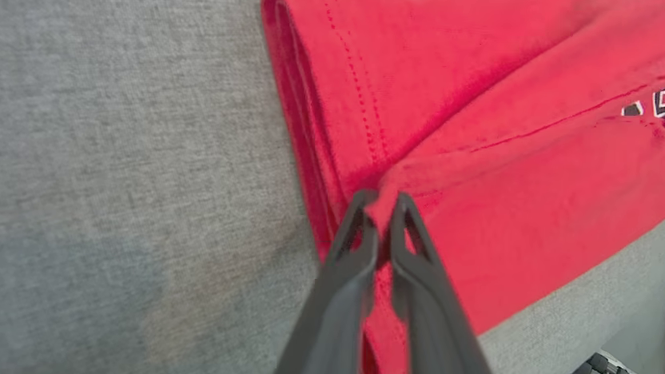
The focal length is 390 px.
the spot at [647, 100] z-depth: 21.7 cm
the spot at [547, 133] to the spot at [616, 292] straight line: 14.0 cm
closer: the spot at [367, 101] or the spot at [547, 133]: the spot at [367, 101]
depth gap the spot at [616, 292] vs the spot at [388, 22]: 9.1 cm
